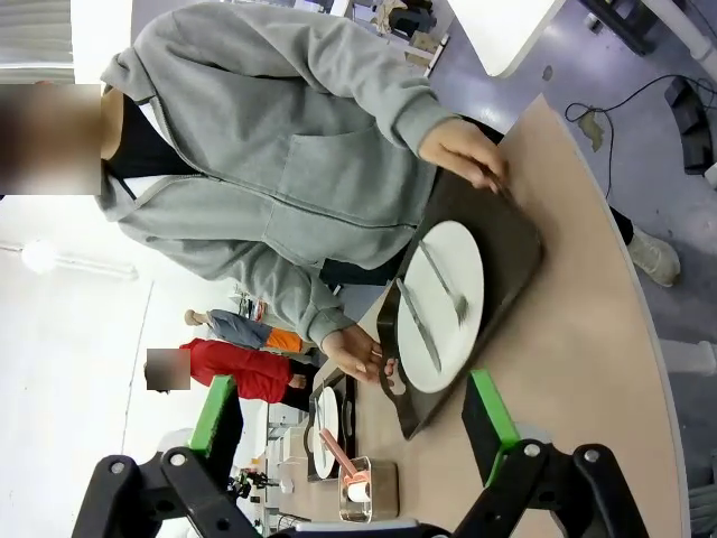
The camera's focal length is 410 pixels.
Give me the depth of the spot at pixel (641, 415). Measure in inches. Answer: 10.4
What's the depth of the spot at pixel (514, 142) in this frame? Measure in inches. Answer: 19.9
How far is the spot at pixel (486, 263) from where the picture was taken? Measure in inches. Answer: 19.7
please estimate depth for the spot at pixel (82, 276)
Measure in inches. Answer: 171.5
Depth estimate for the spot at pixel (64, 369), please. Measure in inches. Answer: 146.3
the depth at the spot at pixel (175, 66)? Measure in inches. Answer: 18.9
